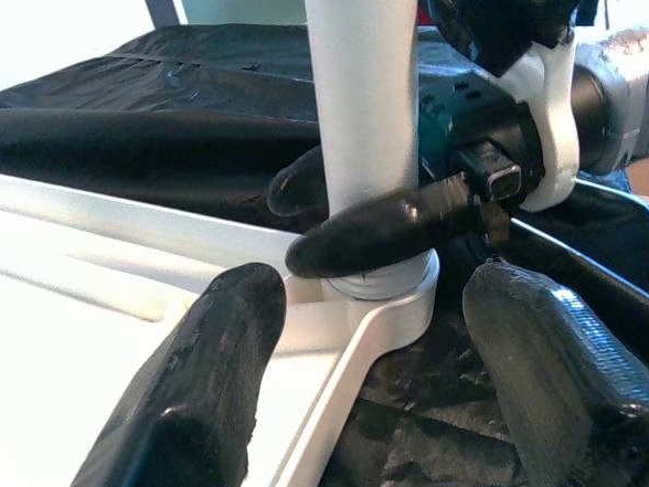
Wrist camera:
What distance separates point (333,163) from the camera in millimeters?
171

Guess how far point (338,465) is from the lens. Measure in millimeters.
174

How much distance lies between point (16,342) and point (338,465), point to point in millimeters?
178

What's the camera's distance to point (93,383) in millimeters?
210

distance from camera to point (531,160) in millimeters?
170

